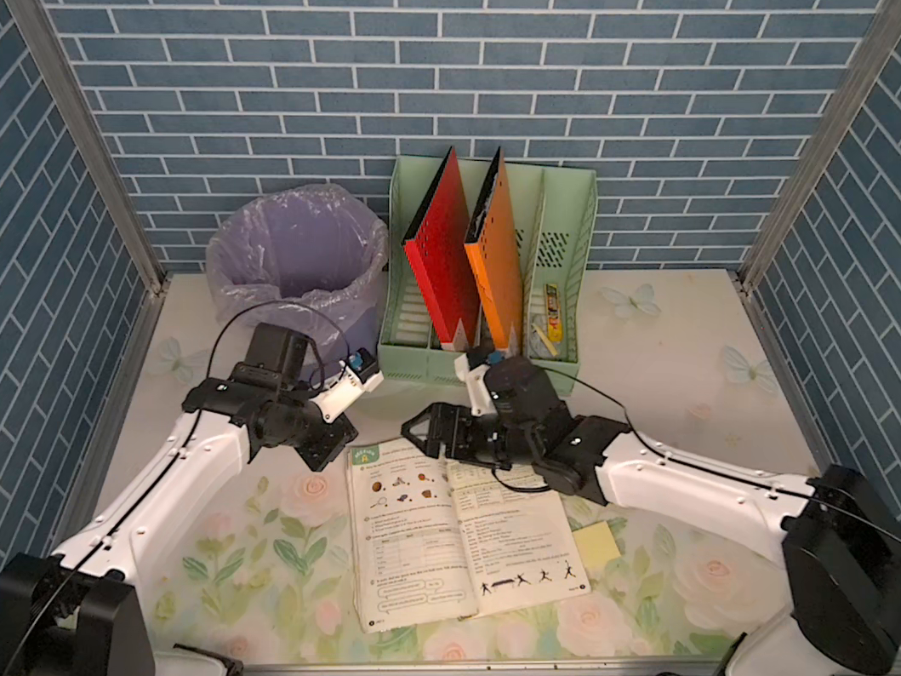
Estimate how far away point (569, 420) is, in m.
0.676
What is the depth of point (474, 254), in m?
0.854
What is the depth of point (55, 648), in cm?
44.0
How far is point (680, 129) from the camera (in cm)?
102.2
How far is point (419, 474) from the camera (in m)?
0.919
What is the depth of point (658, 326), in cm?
116.4
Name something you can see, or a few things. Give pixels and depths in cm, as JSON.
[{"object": "orange folder", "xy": [492, 248], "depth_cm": 89.0}, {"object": "purple trash bin", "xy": [311, 256], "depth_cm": 101.3}, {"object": "red folder", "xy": [441, 249], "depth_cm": 87.3}, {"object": "pens in organizer", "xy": [552, 293], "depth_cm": 119.0}]
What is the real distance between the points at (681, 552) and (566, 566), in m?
0.170
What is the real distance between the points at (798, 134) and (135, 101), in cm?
107.7
